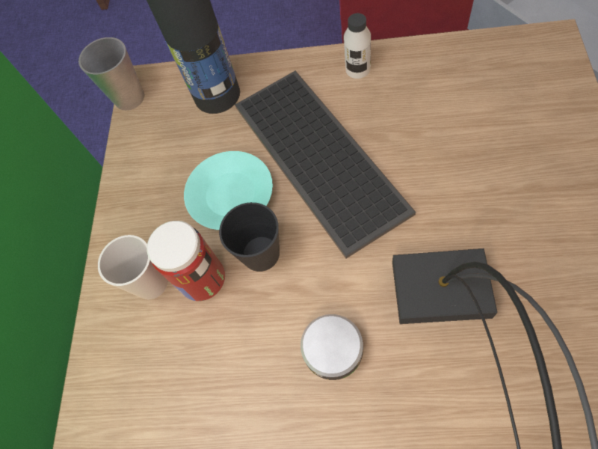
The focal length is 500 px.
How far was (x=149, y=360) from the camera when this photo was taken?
73.5 centimetres

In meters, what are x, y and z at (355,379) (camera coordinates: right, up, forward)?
(0.077, -0.212, 0.689)

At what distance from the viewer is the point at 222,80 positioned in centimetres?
85.8

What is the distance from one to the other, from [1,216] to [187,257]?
1.685 feet

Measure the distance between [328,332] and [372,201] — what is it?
222mm

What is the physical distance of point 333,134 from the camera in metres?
0.848

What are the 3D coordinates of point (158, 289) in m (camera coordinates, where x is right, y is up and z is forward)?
(-0.212, -0.098, 0.759)

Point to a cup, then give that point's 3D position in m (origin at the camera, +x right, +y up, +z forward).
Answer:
(128,265), at (-0.258, -0.062, 0.763)

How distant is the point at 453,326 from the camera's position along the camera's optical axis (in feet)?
2.308

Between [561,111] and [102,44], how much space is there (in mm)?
795

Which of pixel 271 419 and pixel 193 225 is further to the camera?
pixel 193 225

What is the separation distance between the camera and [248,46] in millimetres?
2166

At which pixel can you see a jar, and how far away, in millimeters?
(185, 260), 644 millimeters

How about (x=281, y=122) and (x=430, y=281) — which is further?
(x=281, y=122)

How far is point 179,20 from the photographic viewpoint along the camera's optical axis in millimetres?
728

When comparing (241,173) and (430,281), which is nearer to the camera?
(430,281)

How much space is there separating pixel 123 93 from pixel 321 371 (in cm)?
60.0

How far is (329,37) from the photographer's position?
2.130 meters

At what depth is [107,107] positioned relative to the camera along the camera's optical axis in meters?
2.112
